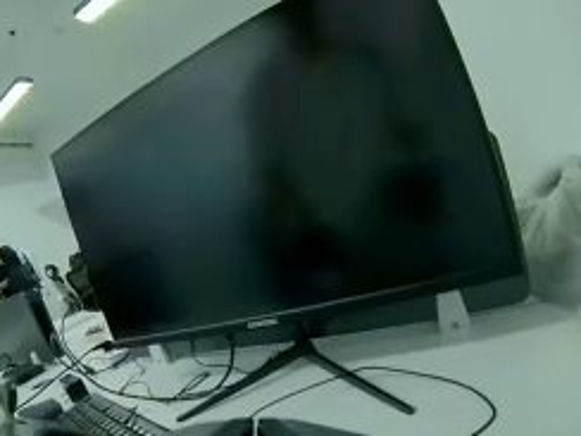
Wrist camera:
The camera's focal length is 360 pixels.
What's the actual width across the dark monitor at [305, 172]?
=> 0.358 meters
